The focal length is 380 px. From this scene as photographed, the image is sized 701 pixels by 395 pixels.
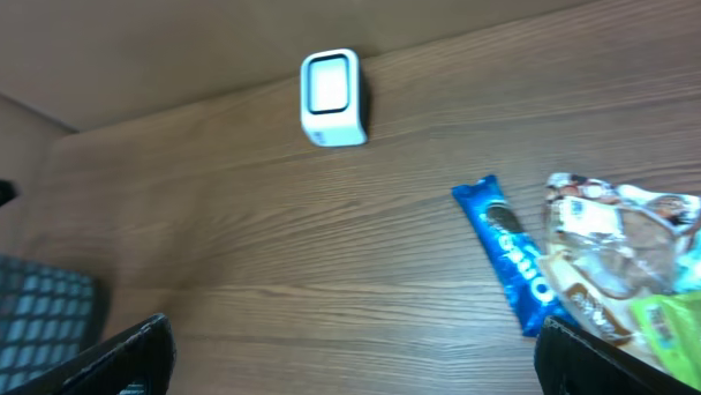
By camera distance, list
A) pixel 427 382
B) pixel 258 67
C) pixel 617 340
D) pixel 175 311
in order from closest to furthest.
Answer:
pixel 617 340
pixel 427 382
pixel 175 311
pixel 258 67

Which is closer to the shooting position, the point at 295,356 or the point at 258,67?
the point at 295,356

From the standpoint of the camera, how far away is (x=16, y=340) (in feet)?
1.749

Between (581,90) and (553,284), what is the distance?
26.1 centimetres

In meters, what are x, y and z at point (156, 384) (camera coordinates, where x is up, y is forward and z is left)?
(-0.044, 0.087, 0.046)

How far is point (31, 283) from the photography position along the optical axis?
556 mm

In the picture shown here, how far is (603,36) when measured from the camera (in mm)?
488

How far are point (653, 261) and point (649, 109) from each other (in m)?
0.192

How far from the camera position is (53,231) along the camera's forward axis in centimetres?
82.4

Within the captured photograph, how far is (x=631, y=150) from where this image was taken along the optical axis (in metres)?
0.432

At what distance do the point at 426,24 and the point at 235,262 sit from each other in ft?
1.559

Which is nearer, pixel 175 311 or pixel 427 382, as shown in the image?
pixel 427 382

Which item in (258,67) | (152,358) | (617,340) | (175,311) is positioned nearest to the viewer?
(152,358)

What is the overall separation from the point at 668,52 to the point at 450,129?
0.272 meters

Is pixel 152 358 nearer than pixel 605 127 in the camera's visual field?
Yes

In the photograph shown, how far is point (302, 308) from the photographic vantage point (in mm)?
530

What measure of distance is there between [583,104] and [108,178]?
2.917ft

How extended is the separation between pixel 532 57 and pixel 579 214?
0.815 feet

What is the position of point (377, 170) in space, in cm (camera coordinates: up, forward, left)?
(4.0, 55.5, -4.0)

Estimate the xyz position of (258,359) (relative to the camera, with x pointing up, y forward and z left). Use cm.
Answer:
(-23.1, 53.0, 13.0)

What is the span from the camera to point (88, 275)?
730 mm

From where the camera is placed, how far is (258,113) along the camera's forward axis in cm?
69.1

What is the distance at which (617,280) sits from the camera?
385 mm
